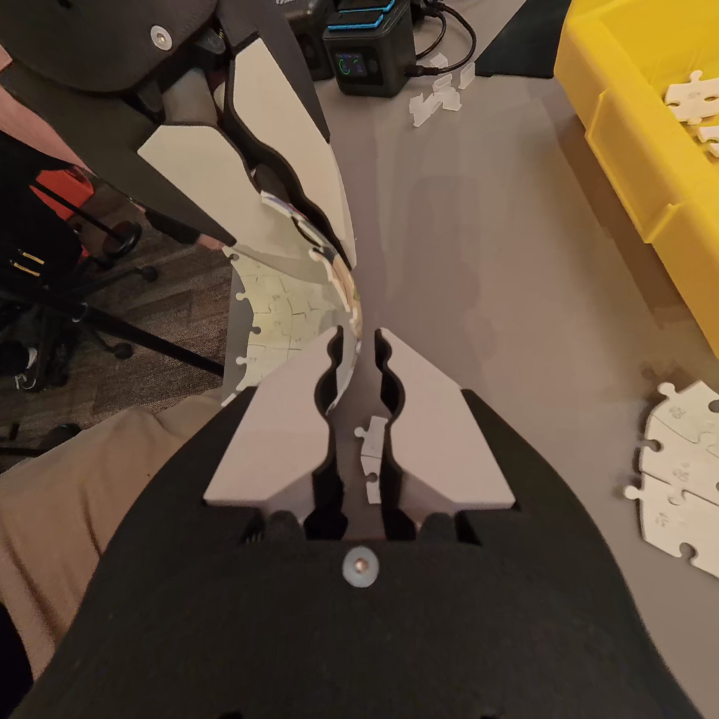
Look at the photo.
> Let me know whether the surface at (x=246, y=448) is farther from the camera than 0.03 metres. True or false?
true
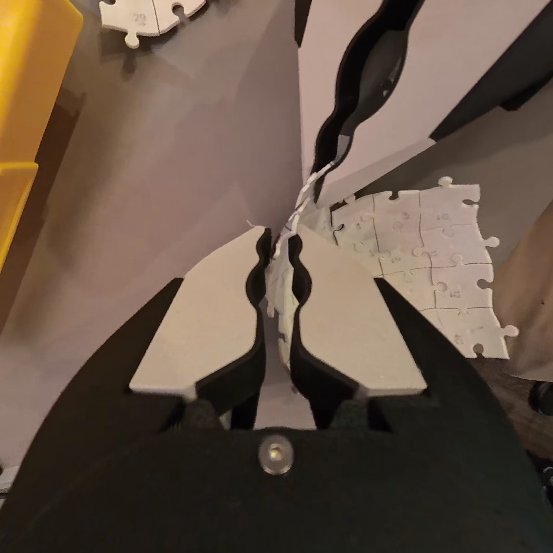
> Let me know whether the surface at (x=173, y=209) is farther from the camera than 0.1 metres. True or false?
true
